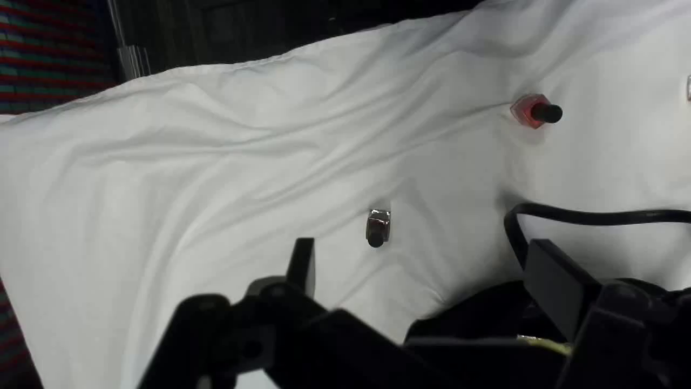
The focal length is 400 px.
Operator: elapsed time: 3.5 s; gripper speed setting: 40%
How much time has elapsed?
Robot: 3.5 s
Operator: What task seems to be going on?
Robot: A gripper appears to be positioned to pick up small objects from a cloth-covered surface.
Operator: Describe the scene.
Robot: A wrinkled white cloth covers a surface, with a few small objects with black tops standing on it. Dark gripper parts and a black cable show along the bottom and right. The background is dark, with a striped textile at the upper left.
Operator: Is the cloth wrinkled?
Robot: Yes, the cloth has visible wrinkles.
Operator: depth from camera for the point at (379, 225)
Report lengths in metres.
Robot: 0.485
